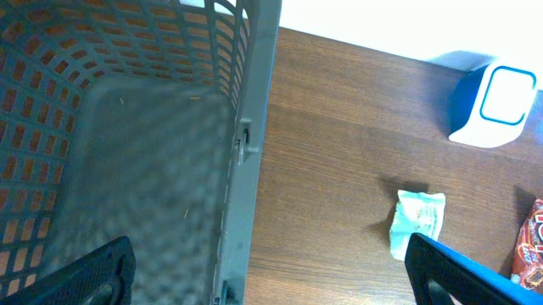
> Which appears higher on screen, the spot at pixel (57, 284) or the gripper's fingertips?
the gripper's fingertips
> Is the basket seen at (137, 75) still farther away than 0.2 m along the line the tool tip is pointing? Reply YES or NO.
YES
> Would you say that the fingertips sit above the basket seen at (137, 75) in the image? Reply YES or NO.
NO
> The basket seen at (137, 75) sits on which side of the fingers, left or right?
left
